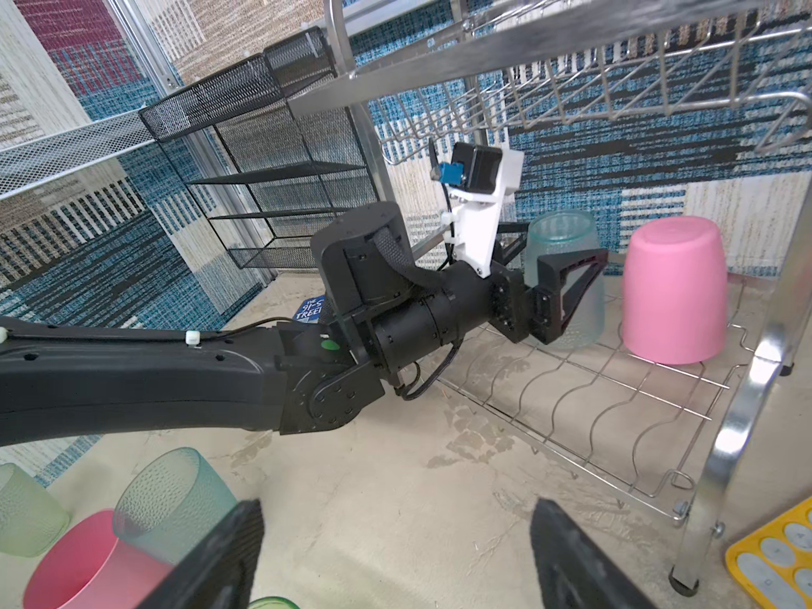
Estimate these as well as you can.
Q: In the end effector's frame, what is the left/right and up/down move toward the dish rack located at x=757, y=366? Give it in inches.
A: Shift 7.7 inches to the right and 0.8 inches down.
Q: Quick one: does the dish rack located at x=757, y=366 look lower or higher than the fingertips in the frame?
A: The dish rack located at x=757, y=366 is higher in the frame.
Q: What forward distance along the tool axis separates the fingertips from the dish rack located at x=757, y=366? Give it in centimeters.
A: I'd say 9.9 centimeters.
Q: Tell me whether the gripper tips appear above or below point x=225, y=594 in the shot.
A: In the shot, the gripper tips are above point x=225, y=594.
